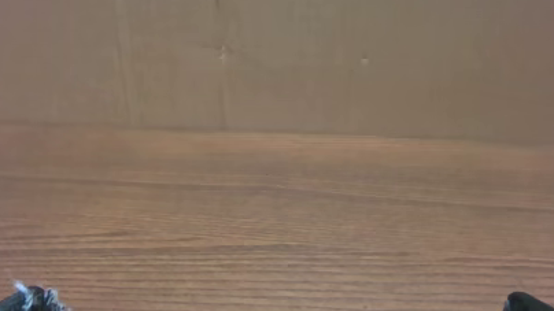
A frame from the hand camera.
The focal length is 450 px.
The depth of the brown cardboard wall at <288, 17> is 58.1 cm.
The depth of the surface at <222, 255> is 39.9 cm.
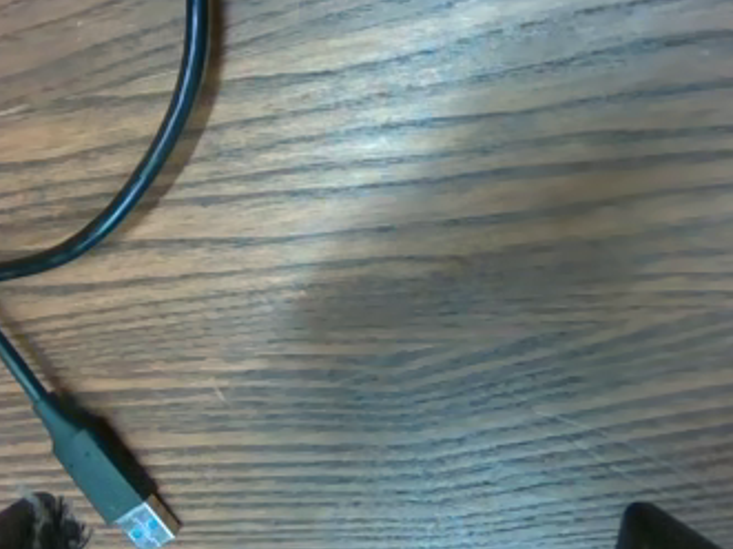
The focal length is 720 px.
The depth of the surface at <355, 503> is 17.9 cm.
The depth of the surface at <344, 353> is 17.2 cm.
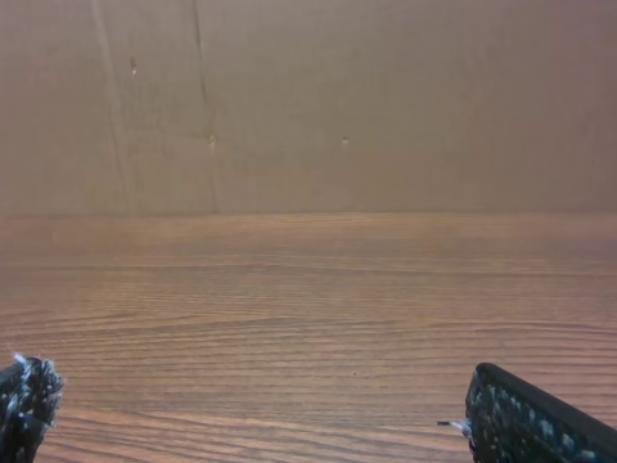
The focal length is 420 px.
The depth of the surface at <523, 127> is 58.3 cm.
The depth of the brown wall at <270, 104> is 58.0 cm.
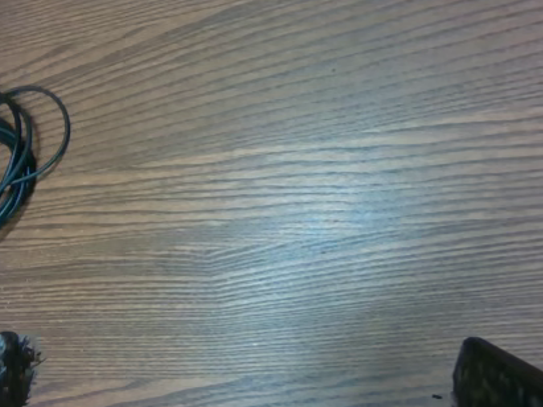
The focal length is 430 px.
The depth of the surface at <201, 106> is 33.5 cm.
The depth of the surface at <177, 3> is 35.2 cm.
